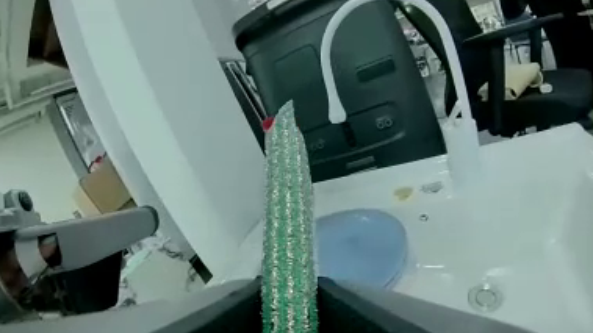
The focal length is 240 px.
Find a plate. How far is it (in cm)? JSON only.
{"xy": [352, 246], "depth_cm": 39.3}
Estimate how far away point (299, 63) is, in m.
0.715
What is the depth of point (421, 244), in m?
0.318
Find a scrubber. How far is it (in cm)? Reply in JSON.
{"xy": [290, 260], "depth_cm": 9.4}
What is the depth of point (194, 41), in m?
0.557
